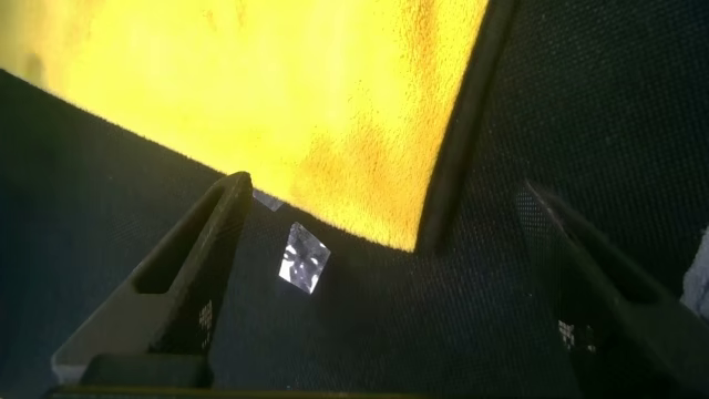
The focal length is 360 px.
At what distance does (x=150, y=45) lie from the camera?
0.159 meters

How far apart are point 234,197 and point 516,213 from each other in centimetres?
9.9

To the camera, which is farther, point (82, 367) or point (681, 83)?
point (681, 83)

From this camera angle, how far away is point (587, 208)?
12.5cm

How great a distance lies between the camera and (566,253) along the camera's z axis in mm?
90

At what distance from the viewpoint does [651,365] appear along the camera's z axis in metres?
0.065

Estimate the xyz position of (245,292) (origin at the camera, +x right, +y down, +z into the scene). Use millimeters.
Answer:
(-50, 41, 168)

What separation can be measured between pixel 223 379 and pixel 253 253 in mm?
69

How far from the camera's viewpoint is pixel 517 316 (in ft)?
0.443

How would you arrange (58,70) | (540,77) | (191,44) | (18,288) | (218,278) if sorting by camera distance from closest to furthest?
(218,278)
(540,77)
(191,44)
(58,70)
(18,288)

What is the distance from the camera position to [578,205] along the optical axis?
12.5 centimetres

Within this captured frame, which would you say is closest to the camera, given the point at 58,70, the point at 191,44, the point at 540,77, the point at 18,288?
the point at 540,77

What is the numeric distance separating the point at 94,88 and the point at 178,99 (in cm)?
5.0

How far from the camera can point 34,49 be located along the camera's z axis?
17.9cm

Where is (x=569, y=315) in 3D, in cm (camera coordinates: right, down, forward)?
(5.5, 2.8, 9.1)

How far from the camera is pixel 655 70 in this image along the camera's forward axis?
11.5cm

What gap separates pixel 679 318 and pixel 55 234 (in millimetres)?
261

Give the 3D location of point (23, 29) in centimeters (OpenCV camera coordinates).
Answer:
(-16.5, -8.7, 17.9)

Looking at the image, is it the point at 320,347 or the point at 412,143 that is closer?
the point at 412,143

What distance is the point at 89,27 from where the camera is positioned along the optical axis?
16.7 cm

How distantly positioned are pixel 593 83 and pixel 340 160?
0.301ft

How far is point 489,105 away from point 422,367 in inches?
4.19

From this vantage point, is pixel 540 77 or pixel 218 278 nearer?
pixel 218 278
